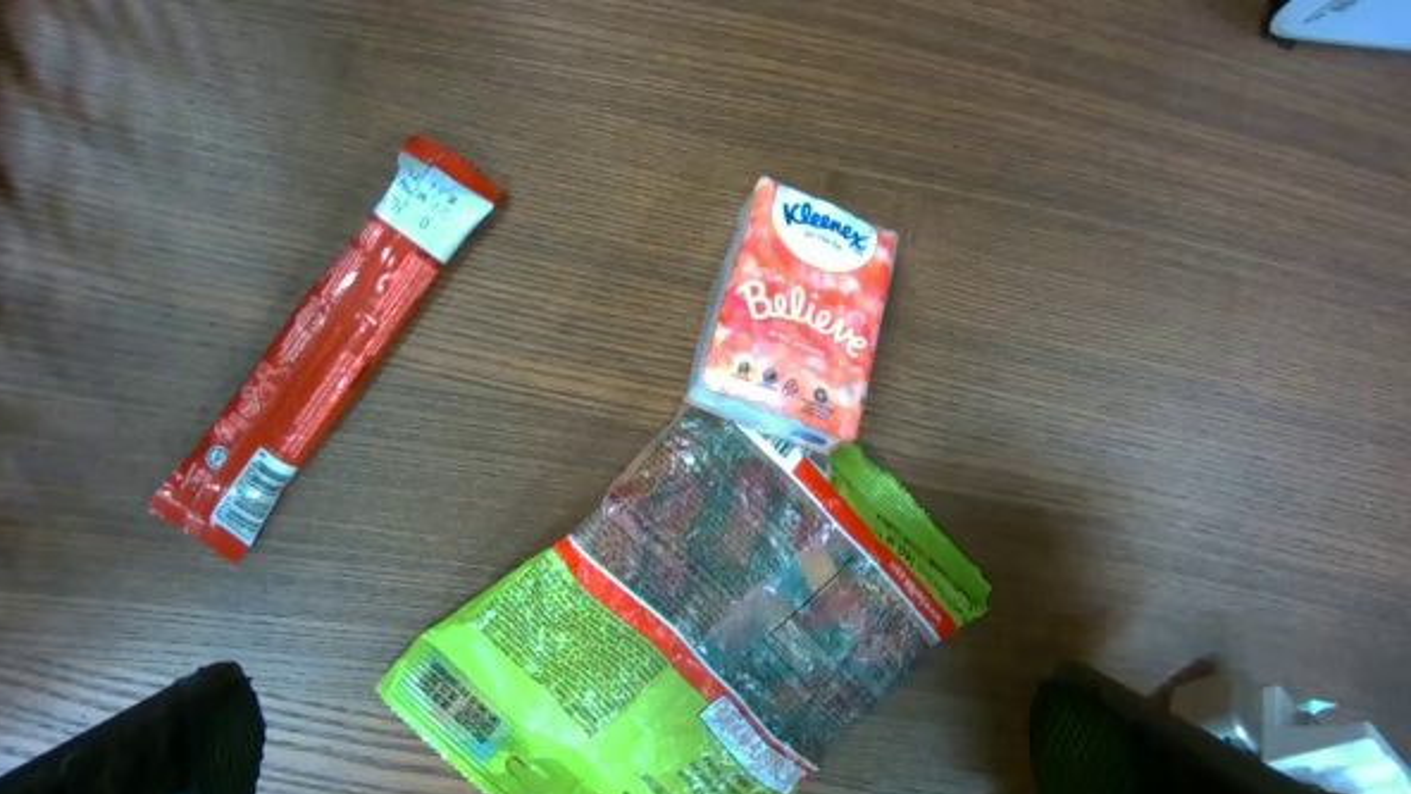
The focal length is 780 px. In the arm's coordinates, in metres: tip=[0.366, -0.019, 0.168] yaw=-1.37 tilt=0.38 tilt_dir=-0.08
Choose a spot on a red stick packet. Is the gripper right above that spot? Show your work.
Red stick packet: pixel (215, 497)
Going straight down, the gripper lands at: (594, 482)
Offset right in the image ≈ -0.124 m
Offset up in the image ≈ -0.002 m
Image right, in the arm's axes = (cos(yaw), sin(yaw)) = (cos(-1.37), sin(-1.37)) = (0.199, -0.980)
Image up, in the arm's axes = (-sin(yaw), cos(yaw)) = (0.980, 0.199)
Move = offset right × image right + offset up × image up = -0.124 × (0.199, -0.980) + (-0.002) × (0.980, 0.199) = (-0.027, 0.121) m
Target = tip + move = (0.366, -0.019) + (-0.027, 0.121) = (0.339, 0.102) m
Distance to move = √((-0.027)² + 0.121²) = 0.124 m
Lined up (within 0.02 m)? 0.124 ≥ 0.02, so no
